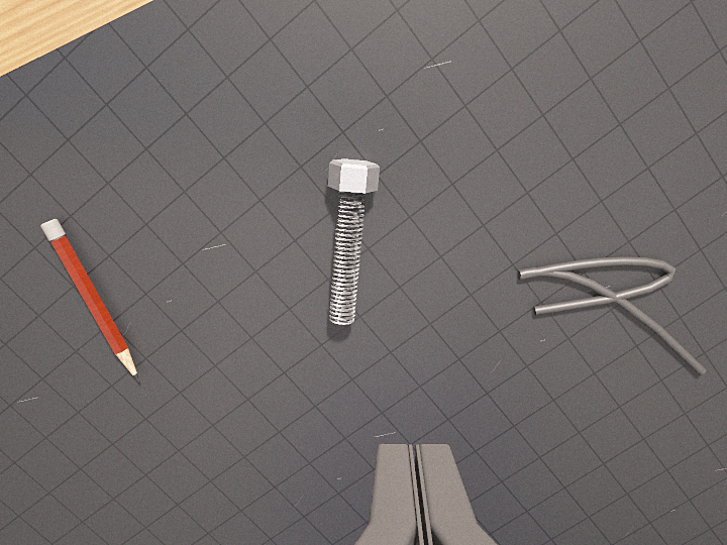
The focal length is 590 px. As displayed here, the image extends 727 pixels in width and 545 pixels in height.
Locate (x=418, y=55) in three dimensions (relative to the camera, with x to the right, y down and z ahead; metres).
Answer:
(0.031, -0.122, 0.329)

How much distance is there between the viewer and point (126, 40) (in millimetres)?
326

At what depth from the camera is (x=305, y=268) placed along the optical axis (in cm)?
36.7

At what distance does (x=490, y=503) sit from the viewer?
1.380 ft

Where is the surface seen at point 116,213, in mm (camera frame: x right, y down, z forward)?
(-149, -36, 356)

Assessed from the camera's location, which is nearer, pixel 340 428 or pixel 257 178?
pixel 257 178

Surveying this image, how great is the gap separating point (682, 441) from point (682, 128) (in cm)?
21.3

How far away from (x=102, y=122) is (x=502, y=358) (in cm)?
28.5

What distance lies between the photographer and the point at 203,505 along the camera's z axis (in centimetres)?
42.1

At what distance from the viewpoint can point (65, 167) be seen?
0.347m

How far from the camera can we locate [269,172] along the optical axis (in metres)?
0.348

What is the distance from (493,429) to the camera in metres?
0.402

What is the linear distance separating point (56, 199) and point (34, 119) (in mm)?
47

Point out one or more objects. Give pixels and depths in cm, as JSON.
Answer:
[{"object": "pencil", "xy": [88, 293], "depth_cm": 36.1}, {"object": "bolt", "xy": [348, 231], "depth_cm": 34.0}]

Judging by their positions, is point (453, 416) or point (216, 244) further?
point (453, 416)

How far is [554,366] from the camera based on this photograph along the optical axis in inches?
15.27

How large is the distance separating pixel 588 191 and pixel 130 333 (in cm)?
30.0

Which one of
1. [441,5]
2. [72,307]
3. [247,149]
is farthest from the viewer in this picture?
[72,307]
